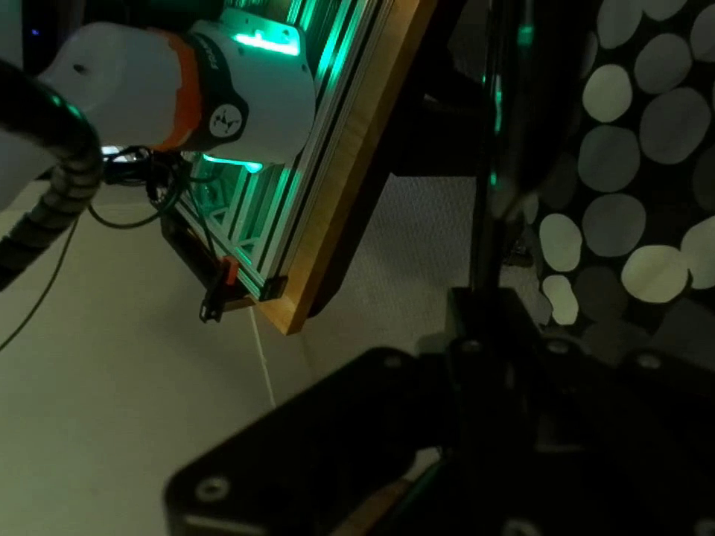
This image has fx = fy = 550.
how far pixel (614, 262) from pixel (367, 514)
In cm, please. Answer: 41.2 cm
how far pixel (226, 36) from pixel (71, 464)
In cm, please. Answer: 127.4 cm
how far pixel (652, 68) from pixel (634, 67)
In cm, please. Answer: 1.3 cm
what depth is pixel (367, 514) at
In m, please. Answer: 0.114 m
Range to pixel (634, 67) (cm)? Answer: 41.3 cm
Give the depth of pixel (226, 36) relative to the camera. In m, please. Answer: 0.597 m
